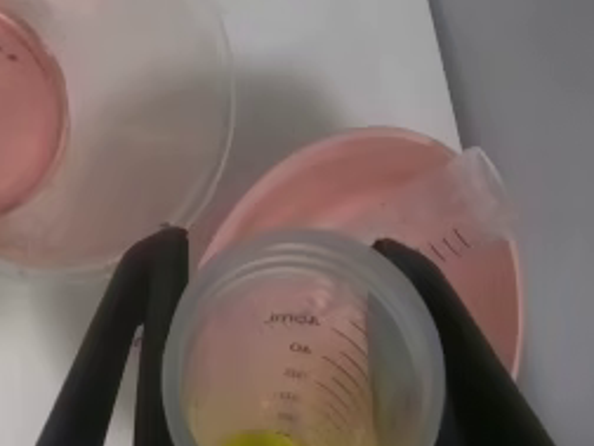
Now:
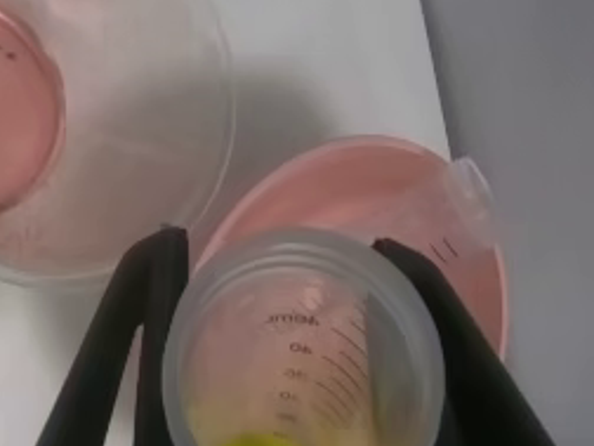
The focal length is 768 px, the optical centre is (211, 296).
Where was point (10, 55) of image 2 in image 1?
[12, 56]
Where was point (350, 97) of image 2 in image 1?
[355, 91]
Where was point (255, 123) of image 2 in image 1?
[260, 119]
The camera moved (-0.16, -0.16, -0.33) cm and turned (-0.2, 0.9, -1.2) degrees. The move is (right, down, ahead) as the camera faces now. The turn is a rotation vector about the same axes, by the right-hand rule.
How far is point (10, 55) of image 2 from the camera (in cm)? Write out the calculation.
In image 1: (12, 56)
Lens distortion: small
Corrected for the turn = (12, 56) rotated by (0.2, -0.9, 1.2) degrees = (4, 48)
Parallax in y = 48 - 55 = -7 px, too small to triangulate
Depth by eye ≈ 25.0 cm
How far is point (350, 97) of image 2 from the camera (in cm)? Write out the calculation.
In image 1: (355, 91)
Lens distortion: small
Corrected for the turn = (355, 91) rotated by (0.2, -0.9, 1.2) degrees = (347, 92)
Parallax in y = 92 - 97 = -5 px, too small to triangulate
Depth by eye ≈ 32.9 cm
